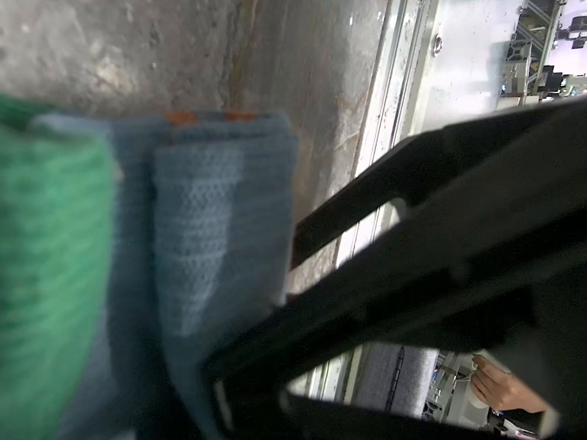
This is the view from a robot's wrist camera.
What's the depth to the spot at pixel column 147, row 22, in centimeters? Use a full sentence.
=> From the viewpoint of this photo, the spot at pixel column 147, row 22 is 6.0 cm away.
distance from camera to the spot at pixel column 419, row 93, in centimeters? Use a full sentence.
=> The depth of the spot at pixel column 419, row 93 is 22.2 cm.
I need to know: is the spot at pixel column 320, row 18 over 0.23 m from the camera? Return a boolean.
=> false
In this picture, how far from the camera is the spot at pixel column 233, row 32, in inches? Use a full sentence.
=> In camera coordinates, the spot at pixel column 233, row 32 has a depth of 3.2 in.
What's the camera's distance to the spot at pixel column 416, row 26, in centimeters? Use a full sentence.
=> In this image, the depth of the spot at pixel column 416, row 26 is roughly 20.0 cm.
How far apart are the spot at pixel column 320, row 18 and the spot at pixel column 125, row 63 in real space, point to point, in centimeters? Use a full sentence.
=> A straight line from the spot at pixel column 320, row 18 to the spot at pixel column 125, row 63 would be 8.0 cm long.
